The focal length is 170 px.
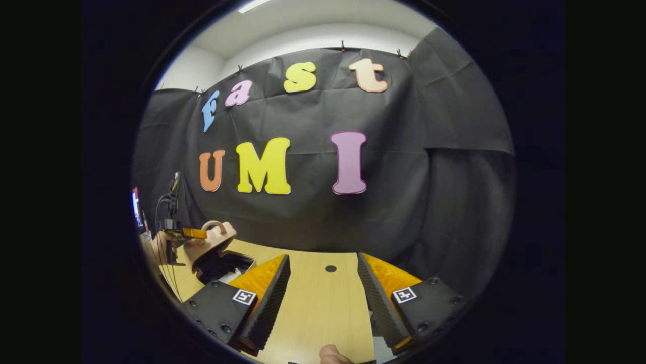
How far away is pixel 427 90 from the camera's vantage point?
2.071 ft

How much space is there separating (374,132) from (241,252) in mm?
1039

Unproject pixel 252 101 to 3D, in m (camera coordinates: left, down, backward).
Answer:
(0.453, -0.590, -0.796)

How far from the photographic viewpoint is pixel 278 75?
0.734 m

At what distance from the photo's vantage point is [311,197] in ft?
2.491

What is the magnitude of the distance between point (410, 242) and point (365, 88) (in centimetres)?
102.0

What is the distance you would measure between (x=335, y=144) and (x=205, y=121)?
1048 mm

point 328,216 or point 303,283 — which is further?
point 328,216

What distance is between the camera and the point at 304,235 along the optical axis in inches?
31.96

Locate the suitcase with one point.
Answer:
(212, 248)

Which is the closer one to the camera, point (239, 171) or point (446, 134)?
point (446, 134)

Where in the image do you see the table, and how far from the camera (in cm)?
(317, 303), 43.4 cm

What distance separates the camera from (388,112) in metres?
0.692

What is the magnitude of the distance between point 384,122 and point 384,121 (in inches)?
0.40

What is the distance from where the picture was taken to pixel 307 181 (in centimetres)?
75.9

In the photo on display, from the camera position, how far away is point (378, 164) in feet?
2.418

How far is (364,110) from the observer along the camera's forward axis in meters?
0.711

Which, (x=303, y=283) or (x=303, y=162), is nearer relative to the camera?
(x=303, y=283)

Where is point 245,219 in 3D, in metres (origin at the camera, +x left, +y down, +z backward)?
(0.487, 0.240, -0.865)
